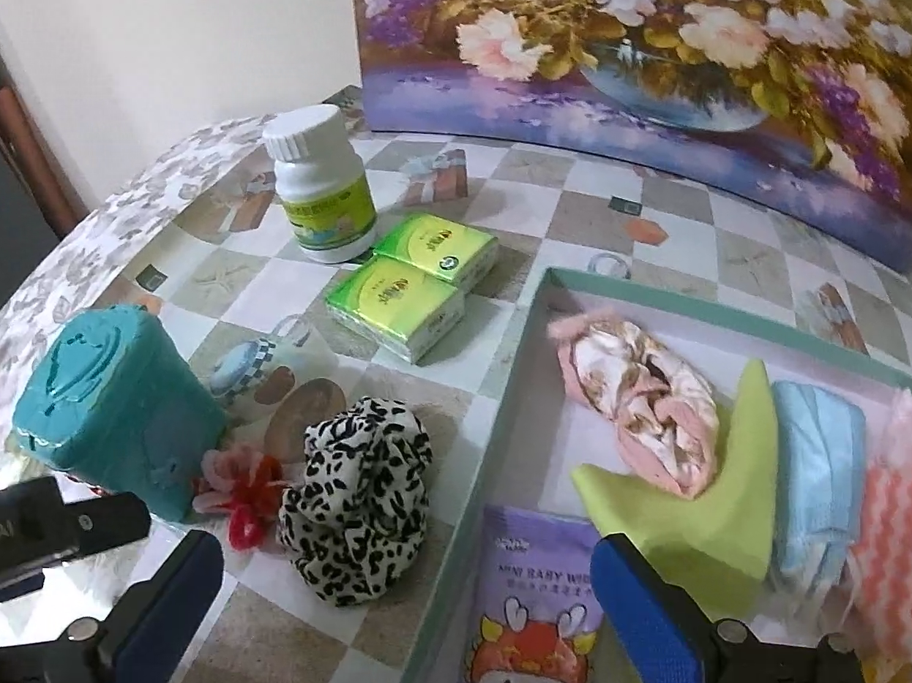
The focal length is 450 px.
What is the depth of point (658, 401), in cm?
16.8
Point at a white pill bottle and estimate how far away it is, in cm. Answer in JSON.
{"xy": [326, 188], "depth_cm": 24.8}
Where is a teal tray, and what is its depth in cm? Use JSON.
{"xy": [673, 301], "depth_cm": 20.0}
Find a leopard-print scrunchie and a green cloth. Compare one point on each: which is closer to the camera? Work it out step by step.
Leopard-print scrunchie: at (360, 496), depth ≈ 16.9 cm
Green cloth: at (717, 495), depth ≈ 13.1 cm
Depths: 13.1 < 16.9
Answer: green cloth
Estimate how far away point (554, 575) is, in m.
0.147
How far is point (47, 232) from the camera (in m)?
1.015
